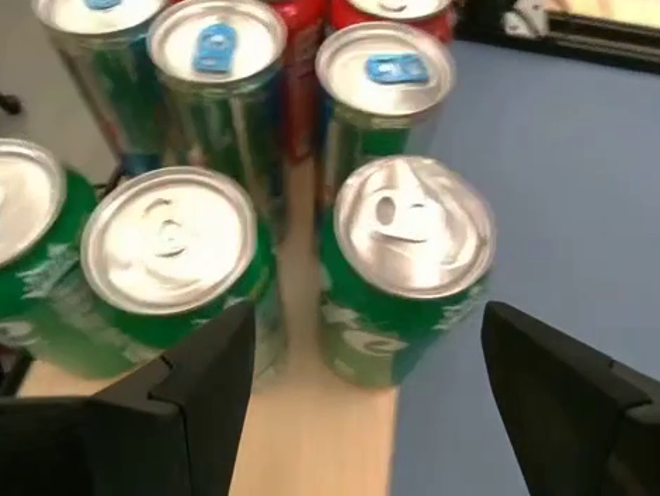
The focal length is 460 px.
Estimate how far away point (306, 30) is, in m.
0.223
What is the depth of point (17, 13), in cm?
188.8
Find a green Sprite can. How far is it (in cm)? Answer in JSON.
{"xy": [407, 228], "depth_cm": 14.4}
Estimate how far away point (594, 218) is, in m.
0.482
